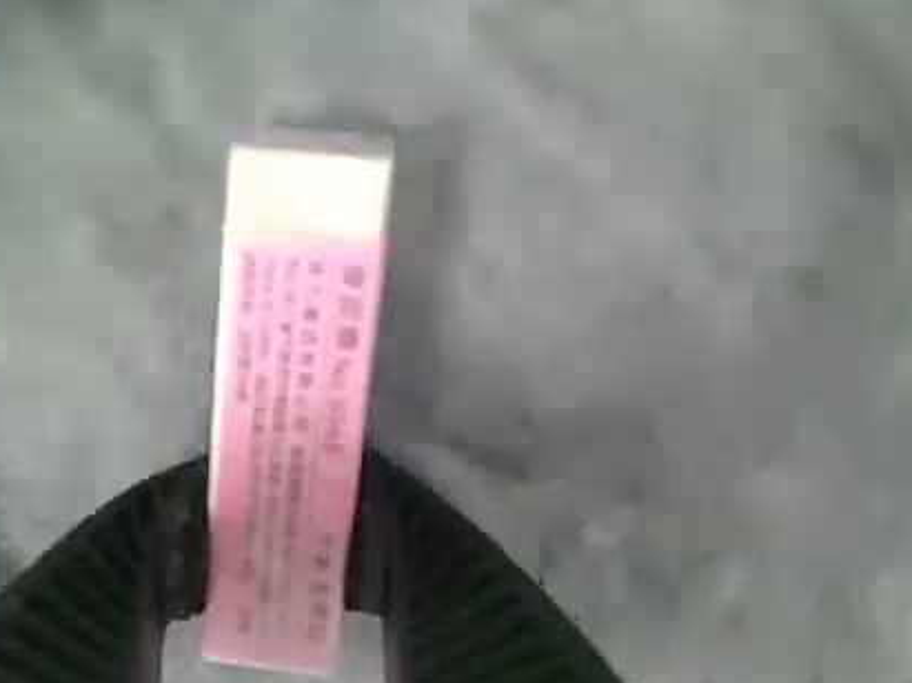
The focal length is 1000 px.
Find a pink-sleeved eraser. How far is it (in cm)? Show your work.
Position in the image: (298, 307)
Edge pixels: (214, 394), (367, 407)
Span in the image = √((367 − 214)² + (407 − 394)²) = 154 px
Real span ≈ 1.6 cm
Distance = focal length × real span ÷ span in the image = 1000 × 1.6 ÷ 154 = 10.4 cm
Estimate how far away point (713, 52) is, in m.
0.104
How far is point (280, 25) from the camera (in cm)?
10.3
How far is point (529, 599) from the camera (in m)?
0.103
